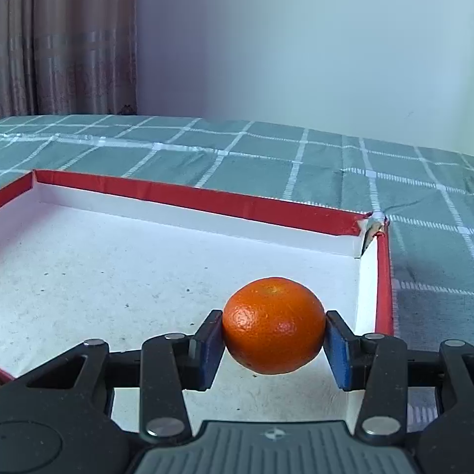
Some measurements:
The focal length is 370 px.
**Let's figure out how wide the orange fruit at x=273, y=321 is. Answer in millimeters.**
Around 35 millimeters.

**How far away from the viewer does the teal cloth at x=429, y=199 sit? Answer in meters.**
Around 0.382 meters.

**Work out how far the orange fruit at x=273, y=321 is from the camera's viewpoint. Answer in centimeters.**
Around 11.8 centimeters.

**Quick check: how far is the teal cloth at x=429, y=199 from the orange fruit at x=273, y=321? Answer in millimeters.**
Around 322 millimeters.

